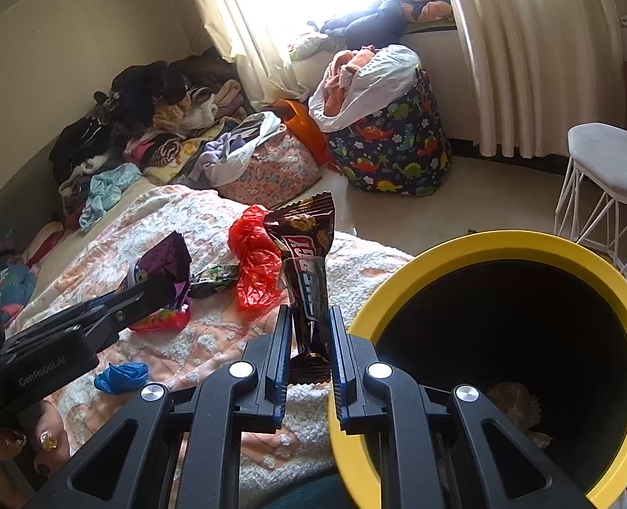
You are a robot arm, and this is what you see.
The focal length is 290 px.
> What's the depth of point 212,77 in this frame (millimetres)? Format: JSON
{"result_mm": 1495}
> I need to know which of point 254,349 and point 319,206 is farther from the camera. Format: JSON
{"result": "point 319,206"}
> Camera distance of point 234,370 (millimetres)? Format: JSON
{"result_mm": 80}
